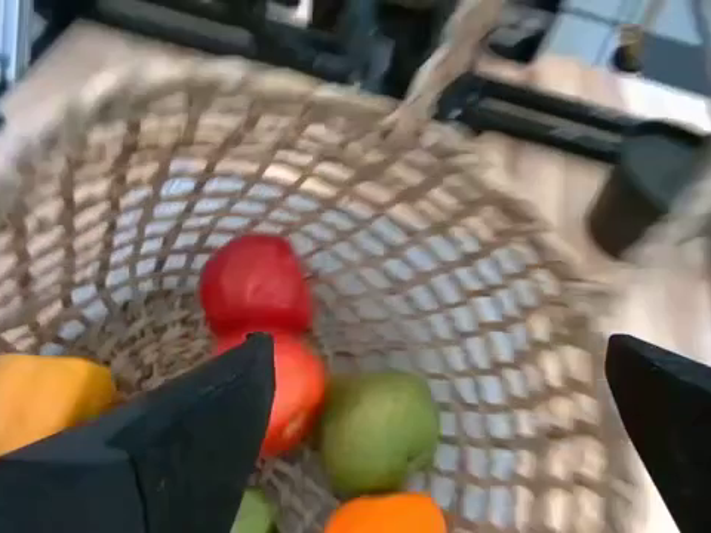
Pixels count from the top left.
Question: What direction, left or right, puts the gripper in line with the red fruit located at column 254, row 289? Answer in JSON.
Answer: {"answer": "left"}

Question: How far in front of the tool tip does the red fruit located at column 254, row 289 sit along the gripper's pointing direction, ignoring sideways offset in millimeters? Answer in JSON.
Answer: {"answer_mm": 176}

